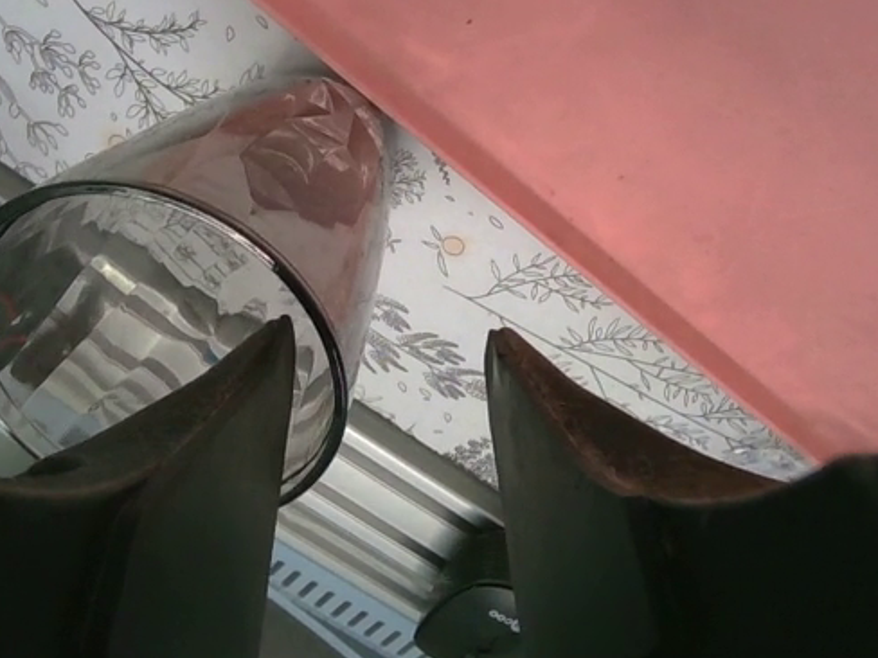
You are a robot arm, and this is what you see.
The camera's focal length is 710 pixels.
<question>What forward advance puts the fingertips level with the salmon-pink plastic tray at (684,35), in cm? Digits only.</question>
<answer>11.3</answer>
<question>Before grasping the salmon-pink plastic tray, does the gripper need to go left?</question>
<answer>No.</answer>
